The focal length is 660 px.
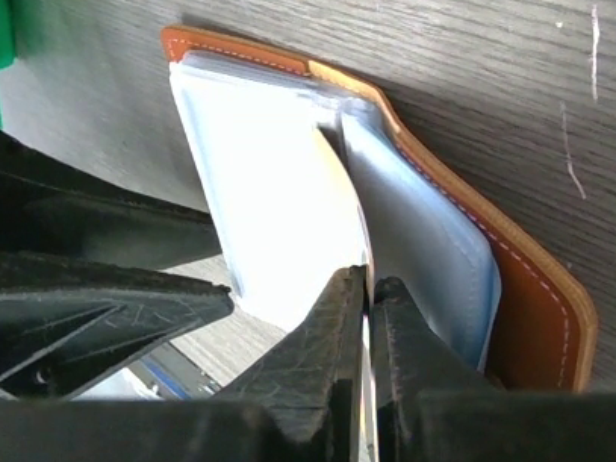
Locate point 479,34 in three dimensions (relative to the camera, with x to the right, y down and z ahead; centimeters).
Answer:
(3.3, -3.7, 12.0)

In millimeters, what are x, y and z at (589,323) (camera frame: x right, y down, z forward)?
(60, 20, 133)

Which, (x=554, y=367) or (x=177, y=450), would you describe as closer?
(x=177, y=450)

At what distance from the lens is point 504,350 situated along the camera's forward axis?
0.151m

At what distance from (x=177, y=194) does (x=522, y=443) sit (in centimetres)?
25.4

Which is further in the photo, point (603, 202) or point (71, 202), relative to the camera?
point (71, 202)

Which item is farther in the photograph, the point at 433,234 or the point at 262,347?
the point at 262,347

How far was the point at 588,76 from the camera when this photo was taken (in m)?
0.108

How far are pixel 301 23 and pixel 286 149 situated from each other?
3.2 cm

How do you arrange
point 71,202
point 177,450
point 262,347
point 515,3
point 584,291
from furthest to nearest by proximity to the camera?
point 262,347 > point 71,202 > point 584,291 > point 515,3 > point 177,450

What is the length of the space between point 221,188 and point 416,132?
0.073 meters

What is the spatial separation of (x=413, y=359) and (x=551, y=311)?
57 mm

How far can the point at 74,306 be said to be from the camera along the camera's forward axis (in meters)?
0.219

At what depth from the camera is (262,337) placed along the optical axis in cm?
29.9

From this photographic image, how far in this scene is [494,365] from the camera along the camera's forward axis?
157mm

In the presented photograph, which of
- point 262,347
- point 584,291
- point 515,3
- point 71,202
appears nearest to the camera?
point 515,3

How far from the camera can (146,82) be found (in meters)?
0.241

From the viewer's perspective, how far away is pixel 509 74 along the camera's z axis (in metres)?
0.120

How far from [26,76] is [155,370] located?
229mm

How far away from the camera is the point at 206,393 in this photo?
42.1cm

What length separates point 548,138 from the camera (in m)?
0.121

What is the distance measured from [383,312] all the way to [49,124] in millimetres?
293

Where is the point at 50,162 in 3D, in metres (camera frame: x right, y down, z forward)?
(-0.090, -0.024, 0.241)
